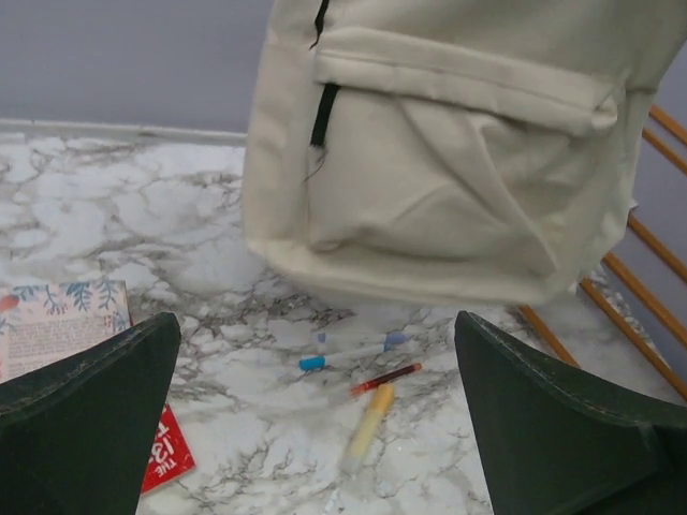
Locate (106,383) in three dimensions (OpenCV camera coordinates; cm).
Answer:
(-5.2, 2.8, 10.0)

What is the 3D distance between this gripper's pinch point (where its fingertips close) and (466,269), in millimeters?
247

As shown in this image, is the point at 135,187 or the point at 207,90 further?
the point at 207,90

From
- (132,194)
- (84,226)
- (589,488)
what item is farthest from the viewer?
(132,194)

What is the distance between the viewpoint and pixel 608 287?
2.868 ft

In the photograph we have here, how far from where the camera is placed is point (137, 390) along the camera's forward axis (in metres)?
0.116

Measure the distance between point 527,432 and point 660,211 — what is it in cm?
81.1

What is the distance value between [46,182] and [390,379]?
0.517 meters

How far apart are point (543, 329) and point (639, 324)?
0.256 metres

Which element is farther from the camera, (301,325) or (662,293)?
(662,293)

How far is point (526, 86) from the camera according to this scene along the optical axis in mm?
318

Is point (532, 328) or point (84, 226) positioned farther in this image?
point (532, 328)

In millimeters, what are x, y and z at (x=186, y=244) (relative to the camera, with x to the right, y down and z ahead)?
(-211, -18, 619)

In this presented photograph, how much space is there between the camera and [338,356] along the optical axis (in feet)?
1.937

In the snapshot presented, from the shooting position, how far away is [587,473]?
7.2 centimetres

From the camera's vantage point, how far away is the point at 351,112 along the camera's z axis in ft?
1.112

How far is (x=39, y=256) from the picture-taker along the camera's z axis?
539 mm

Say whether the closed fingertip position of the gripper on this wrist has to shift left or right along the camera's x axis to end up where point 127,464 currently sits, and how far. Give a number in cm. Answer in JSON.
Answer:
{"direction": "left", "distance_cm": 4.3}

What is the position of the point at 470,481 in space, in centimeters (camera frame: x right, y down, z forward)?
(15.2, 26.8, 55.2)

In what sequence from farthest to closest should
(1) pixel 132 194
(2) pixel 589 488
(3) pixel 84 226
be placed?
(1) pixel 132 194, (3) pixel 84 226, (2) pixel 589 488

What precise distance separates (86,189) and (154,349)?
1.919ft

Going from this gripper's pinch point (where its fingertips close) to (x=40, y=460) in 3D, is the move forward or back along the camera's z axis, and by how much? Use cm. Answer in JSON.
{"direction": "back", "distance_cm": 7.1}

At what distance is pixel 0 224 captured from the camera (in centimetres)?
54.7

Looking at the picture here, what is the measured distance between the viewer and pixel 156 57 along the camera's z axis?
646mm

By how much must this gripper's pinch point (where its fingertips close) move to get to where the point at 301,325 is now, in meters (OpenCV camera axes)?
(-0.046, 0.068, 0.454)

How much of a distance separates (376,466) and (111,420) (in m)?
0.478

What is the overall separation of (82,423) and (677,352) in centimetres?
90.8
